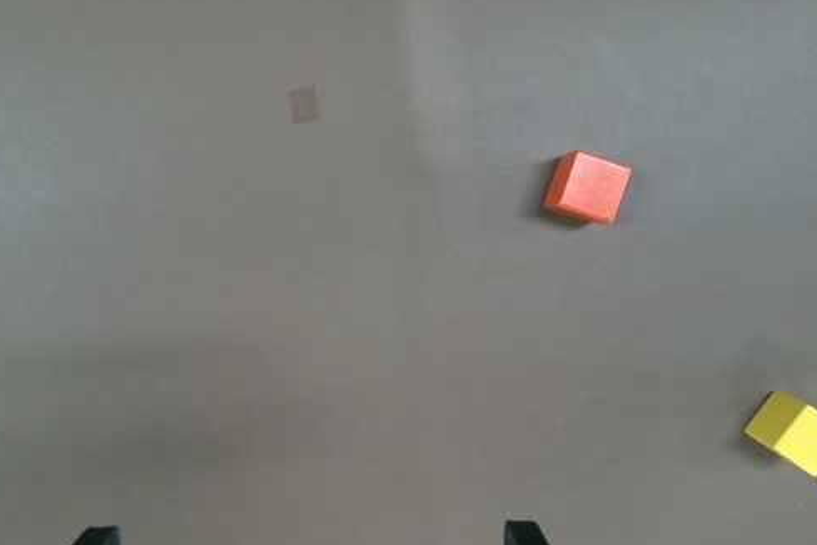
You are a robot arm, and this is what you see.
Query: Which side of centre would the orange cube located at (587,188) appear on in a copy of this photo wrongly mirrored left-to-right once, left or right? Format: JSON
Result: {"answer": "left"}
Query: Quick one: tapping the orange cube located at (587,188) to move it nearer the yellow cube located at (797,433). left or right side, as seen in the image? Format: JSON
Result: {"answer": "left"}
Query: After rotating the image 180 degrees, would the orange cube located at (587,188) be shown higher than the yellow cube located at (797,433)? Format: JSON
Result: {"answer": "no"}
